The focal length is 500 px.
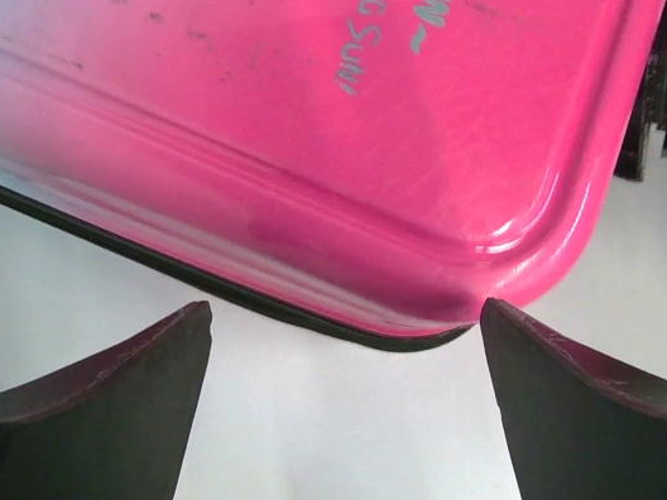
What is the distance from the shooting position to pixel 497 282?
0.511 feet

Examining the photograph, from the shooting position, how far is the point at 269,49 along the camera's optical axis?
0.568 ft

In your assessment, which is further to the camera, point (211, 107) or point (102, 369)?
point (211, 107)

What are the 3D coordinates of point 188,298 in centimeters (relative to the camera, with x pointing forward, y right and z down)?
(37.0, -10.7, 3.6)

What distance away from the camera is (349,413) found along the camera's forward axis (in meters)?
0.359

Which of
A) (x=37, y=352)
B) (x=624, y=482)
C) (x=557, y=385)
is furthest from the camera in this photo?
(x=37, y=352)

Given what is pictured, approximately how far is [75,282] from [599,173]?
0.352m

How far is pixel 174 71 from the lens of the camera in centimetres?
17.0

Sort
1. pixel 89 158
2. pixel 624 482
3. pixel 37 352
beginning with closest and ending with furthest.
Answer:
1. pixel 624 482
2. pixel 89 158
3. pixel 37 352

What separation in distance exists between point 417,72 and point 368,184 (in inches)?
1.82

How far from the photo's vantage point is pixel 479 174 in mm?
163

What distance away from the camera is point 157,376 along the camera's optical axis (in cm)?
10.8

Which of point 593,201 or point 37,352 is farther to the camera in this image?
point 37,352

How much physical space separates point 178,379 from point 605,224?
388mm

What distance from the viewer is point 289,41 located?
17.4 centimetres

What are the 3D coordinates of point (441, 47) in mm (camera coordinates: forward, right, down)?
(175, 39, -73)

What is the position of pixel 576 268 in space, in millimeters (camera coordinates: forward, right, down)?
(390, 198, 15)

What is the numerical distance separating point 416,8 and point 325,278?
106 millimetres

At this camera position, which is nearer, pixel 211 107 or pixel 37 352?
pixel 211 107

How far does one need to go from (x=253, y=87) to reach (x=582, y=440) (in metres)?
0.143

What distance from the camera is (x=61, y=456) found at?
7.4 centimetres

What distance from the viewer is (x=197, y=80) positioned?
169 mm

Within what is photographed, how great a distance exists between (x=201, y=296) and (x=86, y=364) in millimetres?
281
